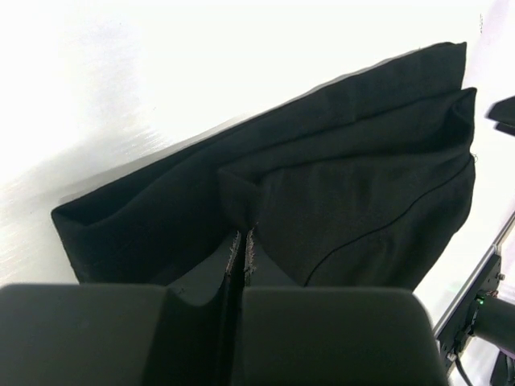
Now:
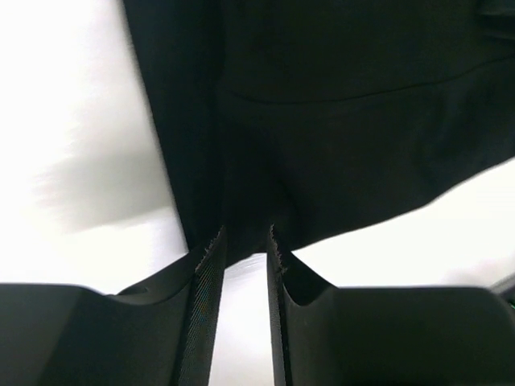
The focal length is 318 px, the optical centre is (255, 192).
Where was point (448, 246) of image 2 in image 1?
hidden
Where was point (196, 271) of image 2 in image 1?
on the gripper
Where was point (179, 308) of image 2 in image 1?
on the gripper
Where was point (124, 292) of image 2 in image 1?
on the gripper
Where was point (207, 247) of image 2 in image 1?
on the gripper
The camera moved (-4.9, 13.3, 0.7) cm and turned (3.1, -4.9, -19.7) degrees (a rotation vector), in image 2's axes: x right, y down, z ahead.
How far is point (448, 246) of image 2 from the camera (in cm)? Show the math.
In image 1: hidden, so can't triangulate
Depth ≈ 29.9 cm
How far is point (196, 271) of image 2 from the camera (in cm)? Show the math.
In image 1: it moves with the camera, so can't triangulate
Depth ≈ 9.1 cm
